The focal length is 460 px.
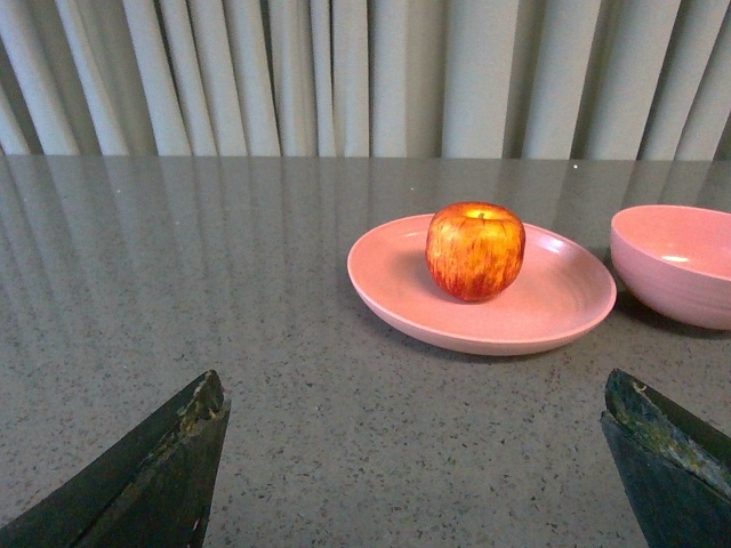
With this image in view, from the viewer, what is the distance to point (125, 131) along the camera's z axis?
71.2 centimetres

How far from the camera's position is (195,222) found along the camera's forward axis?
19.14 inches

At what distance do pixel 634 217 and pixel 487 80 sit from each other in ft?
1.230

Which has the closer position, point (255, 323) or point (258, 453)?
point (258, 453)

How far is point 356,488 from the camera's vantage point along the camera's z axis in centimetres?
21.1

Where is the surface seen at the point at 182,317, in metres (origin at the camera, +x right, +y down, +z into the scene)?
(-0.133, 0.027, 0.330)

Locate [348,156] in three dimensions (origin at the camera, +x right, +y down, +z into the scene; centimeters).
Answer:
(-2.5, -19.3, 71.2)

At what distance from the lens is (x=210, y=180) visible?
0.605m

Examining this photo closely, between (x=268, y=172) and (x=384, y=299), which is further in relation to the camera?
(x=268, y=172)

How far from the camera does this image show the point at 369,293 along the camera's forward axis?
32.8cm

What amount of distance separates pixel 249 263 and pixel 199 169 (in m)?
0.311

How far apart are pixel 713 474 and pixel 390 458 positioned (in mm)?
171

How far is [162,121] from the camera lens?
0.687 metres

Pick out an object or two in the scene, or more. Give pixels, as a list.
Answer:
- bowl (676, 265)

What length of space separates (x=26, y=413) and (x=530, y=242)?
1.240ft

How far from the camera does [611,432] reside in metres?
0.095

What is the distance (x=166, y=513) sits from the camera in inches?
2.97
